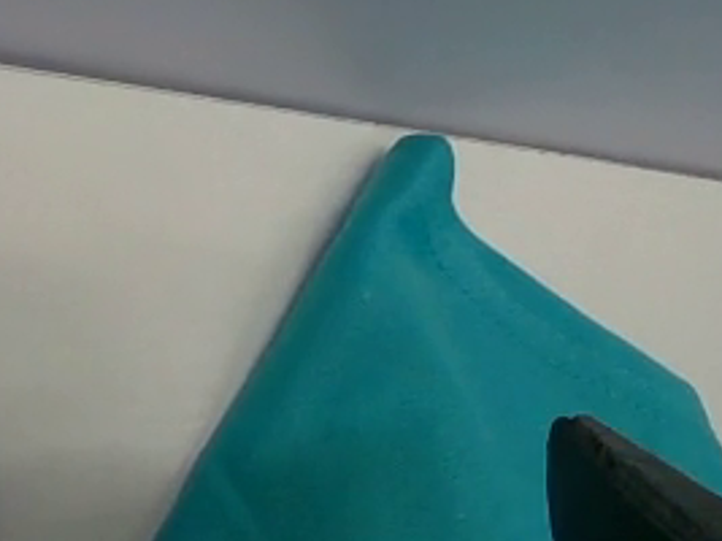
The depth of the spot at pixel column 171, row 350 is 6.9 inches.
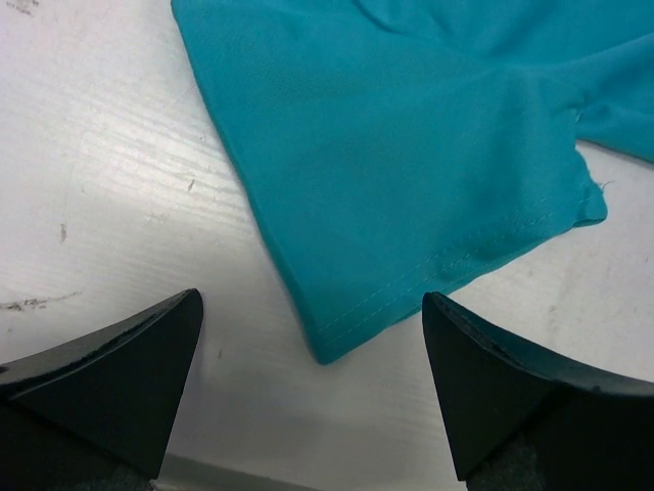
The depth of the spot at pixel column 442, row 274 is 6.8 inches.
